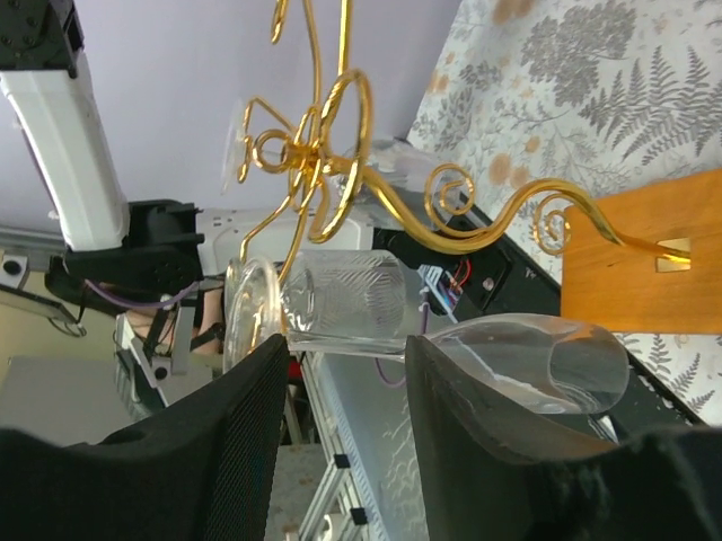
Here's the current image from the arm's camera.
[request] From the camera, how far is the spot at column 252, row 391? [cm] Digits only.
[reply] 9.5
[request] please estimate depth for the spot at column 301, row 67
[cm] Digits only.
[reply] 76.6
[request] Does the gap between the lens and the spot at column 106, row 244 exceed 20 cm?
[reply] Yes
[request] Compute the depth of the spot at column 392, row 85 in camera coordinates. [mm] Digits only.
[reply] 821
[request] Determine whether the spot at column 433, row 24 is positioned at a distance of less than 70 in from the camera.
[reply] Yes
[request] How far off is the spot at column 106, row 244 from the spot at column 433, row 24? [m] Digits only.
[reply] 0.606
